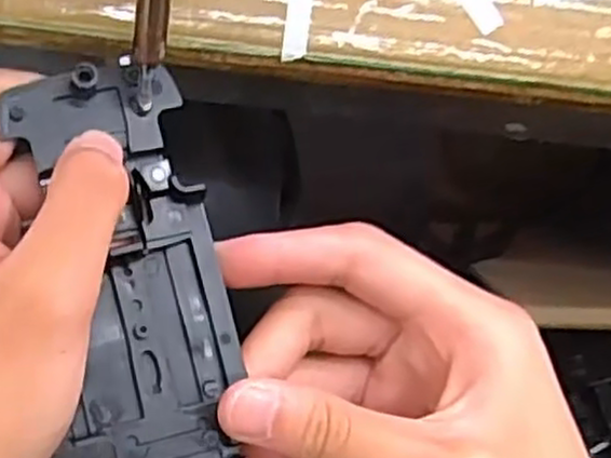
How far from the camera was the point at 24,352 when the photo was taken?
16.3 centimetres

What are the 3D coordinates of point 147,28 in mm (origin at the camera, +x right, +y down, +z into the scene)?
(-37, -46, 186)

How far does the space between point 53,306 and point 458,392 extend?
0.10m

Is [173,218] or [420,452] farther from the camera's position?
[173,218]

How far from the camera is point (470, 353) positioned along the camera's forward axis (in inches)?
7.90

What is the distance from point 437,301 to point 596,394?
1.998ft

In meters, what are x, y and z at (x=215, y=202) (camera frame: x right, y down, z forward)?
(-0.049, -0.014, 0.426)

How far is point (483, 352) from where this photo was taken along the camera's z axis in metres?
0.20

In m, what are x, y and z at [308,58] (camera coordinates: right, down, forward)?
(-0.001, -0.044, 0.217)

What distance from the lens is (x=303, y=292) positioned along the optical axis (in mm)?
218

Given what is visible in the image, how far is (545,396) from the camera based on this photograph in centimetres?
20.4

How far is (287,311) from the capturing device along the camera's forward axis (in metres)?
0.21

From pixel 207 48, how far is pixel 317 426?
100mm

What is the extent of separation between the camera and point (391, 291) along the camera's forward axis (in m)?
0.21

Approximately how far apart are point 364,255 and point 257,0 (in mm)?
71

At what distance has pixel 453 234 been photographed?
0.71m

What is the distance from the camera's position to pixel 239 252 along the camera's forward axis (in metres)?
0.21

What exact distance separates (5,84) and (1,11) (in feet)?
0.07

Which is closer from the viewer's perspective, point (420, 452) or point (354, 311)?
point (420, 452)

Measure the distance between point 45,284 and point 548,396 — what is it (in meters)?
0.12
